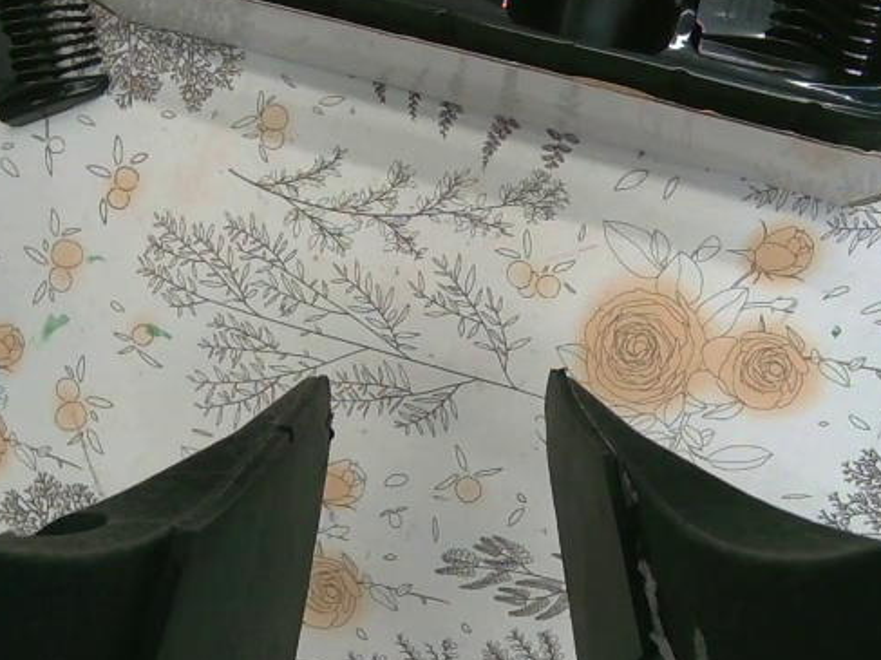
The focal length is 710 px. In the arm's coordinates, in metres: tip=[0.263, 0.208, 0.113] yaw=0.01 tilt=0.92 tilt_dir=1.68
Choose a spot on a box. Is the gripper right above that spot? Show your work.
Box: pixel (610, 116)
Spot straight below the gripper: (477, 366)
Gap right in the picture ≈ 0.043 m
Gap up in the picture ≈ 0.076 m
Picture right, in the arm's axes = (cos(yaw), sin(yaw)) = (cos(0.01), sin(0.01)) = (1.000, 0.010)
Picture up, in the arm's axes = (-sin(yaw), cos(yaw)) = (-0.010, 1.000)
Move = gap right · picture right + gap up · picture up = 0.043 · (1.000, 0.010) + 0.076 · (-0.010, 1.000) = (0.042, 0.076) m
Target = tip + move = (0.263, 0.208) + (0.042, 0.076) = (0.305, 0.284) m
Distance to move = √(0.042² + 0.076²) = 0.087 m
Lined up (within 0.02 m)? 0.087 ≥ 0.02, so no
